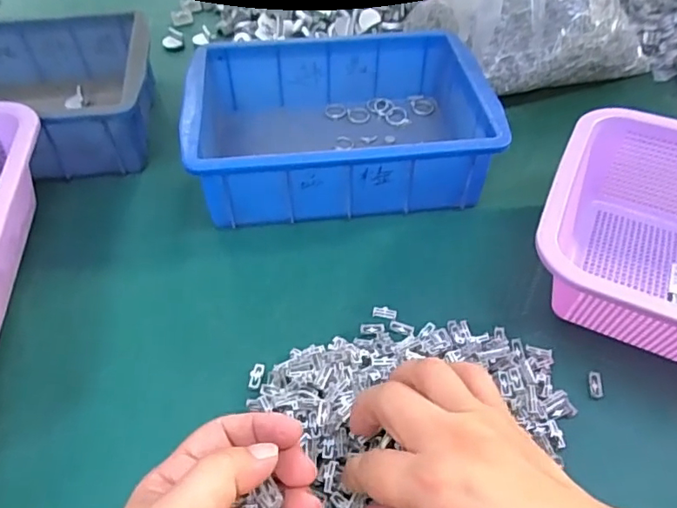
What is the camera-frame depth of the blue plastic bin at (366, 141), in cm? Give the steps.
Edges: (179, 139), (508, 120)
True size parallel to the image plane ≈ 28.5 cm
Size in the image = √((508 − 179)² + (139 − 120)²) = 330 px
Focal length ≈ 520 px
Distance = focal length × true size / size in the image = 520 × 28.5 / 330 = 44.9 cm
